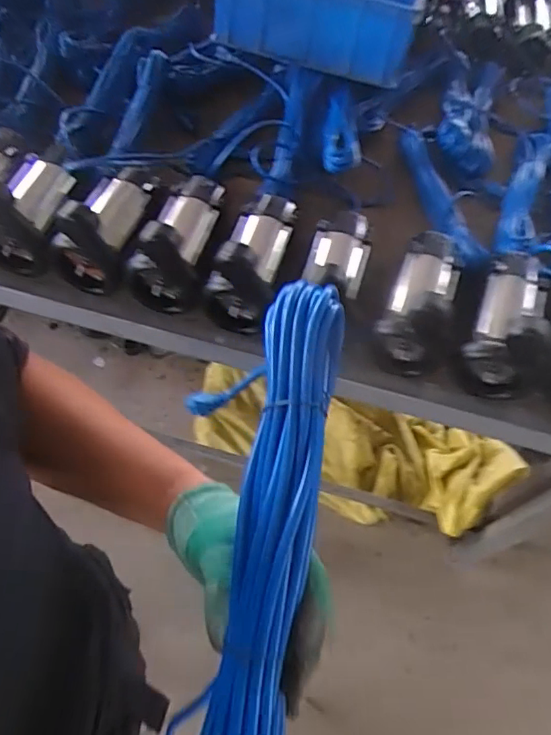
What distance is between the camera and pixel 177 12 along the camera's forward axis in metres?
1.216

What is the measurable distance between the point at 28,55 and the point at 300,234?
725 mm

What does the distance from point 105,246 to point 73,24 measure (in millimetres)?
728

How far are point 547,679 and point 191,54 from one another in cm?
160.0

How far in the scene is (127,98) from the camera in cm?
104.6

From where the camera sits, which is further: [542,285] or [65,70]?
[65,70]

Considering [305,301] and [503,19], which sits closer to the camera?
[305,301]

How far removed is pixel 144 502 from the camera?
16.45 inches

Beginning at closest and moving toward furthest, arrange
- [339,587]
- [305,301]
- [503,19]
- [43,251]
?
[305,301], [43,251], [503,19], [339,587]

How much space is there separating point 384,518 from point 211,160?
100.6 cm

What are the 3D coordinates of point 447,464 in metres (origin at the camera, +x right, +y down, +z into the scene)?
(0.453, 0.255, 1.390)

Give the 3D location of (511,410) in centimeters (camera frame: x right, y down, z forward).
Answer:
(35.7, 6.5, 79.7)

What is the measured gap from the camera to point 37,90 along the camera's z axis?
1.032 m

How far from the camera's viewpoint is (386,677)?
1293mm

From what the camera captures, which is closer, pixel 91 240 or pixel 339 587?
pixel 91 240

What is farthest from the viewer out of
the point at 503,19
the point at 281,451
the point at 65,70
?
the point at 503,19

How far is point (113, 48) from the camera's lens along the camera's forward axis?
1.141 meters

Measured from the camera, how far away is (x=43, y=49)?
3.540 feet

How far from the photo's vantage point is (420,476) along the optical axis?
1.393 meters

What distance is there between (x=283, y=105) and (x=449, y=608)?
1256 millimetres

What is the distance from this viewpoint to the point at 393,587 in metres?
1.400

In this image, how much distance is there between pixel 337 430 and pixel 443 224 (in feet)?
2.217

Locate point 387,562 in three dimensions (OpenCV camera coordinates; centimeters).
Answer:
(30.3, 52.8, 142.7)
